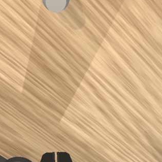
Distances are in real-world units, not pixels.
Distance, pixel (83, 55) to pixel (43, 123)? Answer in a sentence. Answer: It's about 20.4 cm.
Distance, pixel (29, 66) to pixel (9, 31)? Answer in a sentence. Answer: It's about 8.6 cm.
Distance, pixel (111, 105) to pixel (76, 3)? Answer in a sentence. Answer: It's about 24.9 cm.
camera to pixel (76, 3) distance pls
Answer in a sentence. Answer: The camera is 44.8 cm from pixel (76, 3).
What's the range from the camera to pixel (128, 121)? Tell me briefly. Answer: About 60.4 cm from the camera.
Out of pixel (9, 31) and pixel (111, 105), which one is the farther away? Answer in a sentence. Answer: Pixel (111, 105) is further.
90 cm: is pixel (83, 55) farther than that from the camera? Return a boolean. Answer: false
